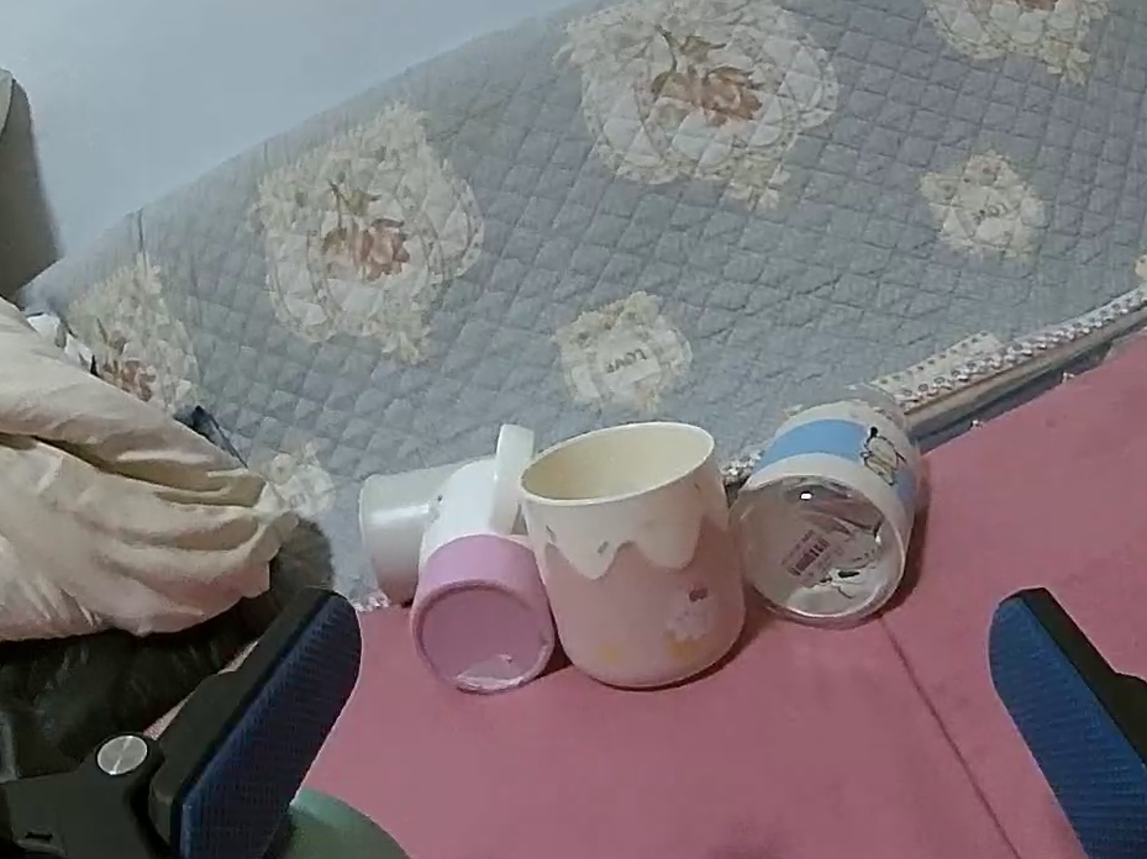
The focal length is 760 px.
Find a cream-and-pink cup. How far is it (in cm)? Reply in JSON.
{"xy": [625, 507], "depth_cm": 27.3}
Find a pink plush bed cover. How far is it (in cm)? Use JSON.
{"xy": [858, 785], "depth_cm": 21.2}
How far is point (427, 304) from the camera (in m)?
0.561
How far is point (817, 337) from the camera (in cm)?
52.4
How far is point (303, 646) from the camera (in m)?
0.090
